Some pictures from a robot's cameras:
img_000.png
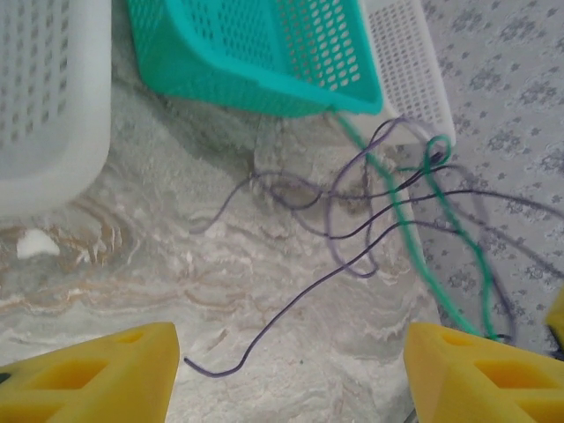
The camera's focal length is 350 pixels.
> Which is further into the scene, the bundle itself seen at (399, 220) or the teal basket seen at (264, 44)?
The bundle itself is farther.
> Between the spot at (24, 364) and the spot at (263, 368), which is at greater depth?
The spot at (263, 368), by depth.
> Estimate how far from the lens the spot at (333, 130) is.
About 49.4cm from the camera.
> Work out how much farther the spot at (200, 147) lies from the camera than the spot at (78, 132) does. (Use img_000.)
Around 17.6cm, I think.
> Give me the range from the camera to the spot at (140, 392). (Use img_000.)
7.3cm from the camera.
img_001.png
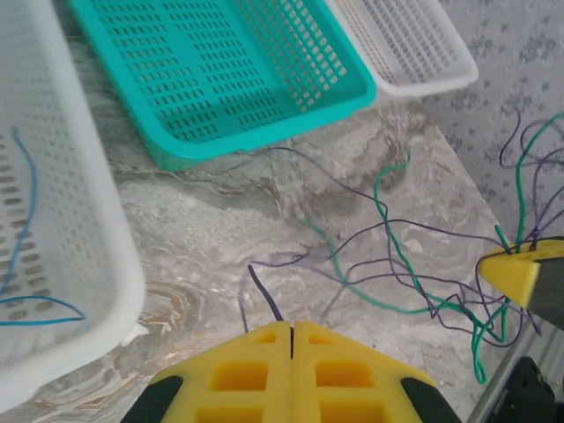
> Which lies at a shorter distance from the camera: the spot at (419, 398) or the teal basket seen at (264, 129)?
The spot at (419, 398) is closest.
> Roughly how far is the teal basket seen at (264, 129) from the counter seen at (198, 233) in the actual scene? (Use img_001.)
Estimated: 12.2cm.
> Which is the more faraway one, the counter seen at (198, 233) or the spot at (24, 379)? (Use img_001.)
The counter seen at (198, 233) sits farther back.
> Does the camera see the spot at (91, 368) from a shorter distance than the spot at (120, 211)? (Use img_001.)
Nope.
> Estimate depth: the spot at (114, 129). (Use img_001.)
Around 32.9cm.
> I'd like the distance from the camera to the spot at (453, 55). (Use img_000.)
About 64.0cm.
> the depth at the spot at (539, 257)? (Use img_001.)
Somewhere near 24.4cm.
